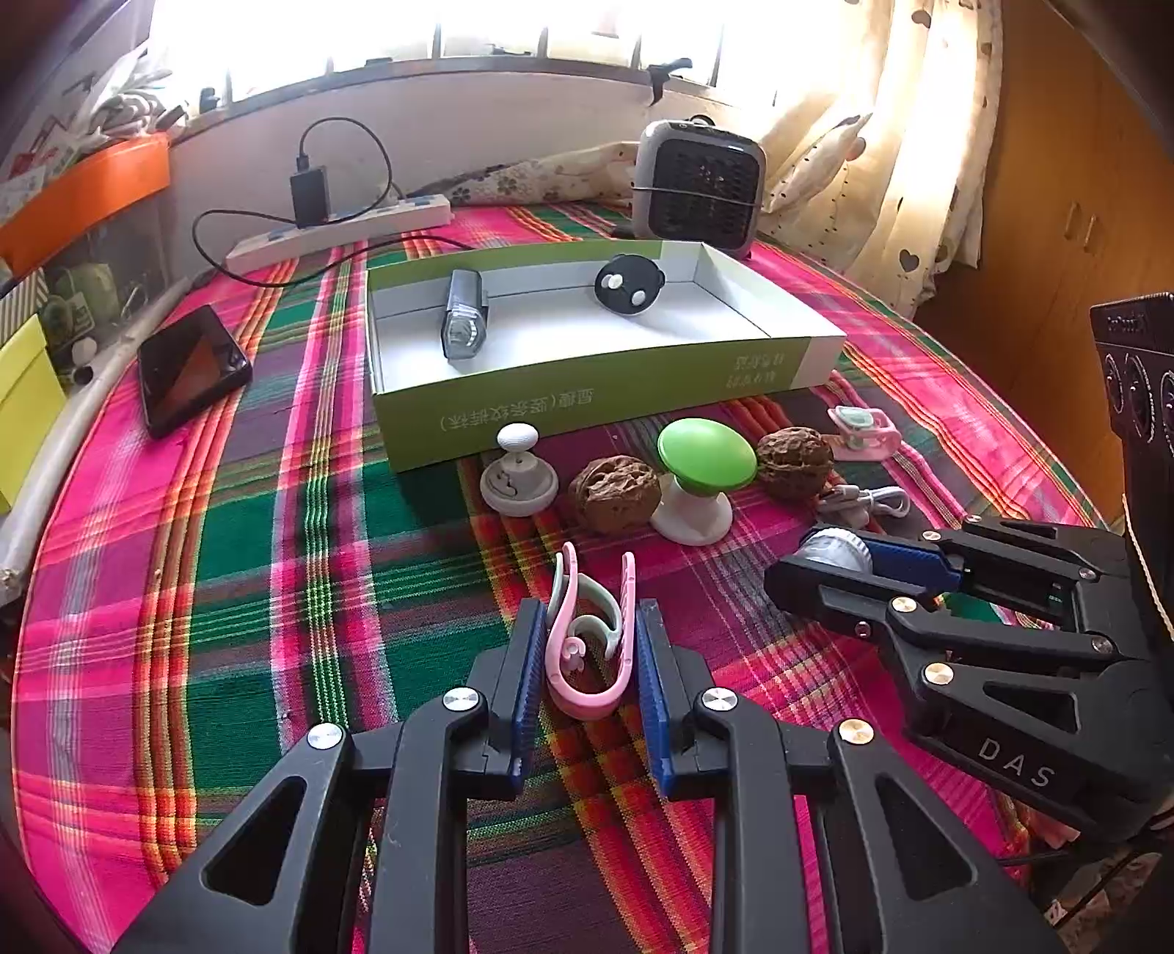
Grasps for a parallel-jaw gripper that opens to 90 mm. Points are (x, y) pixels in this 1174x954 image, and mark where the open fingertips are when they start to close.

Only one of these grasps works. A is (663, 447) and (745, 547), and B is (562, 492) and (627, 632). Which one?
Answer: A

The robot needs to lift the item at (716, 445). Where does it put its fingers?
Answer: [[635, 462], [750, 536]]

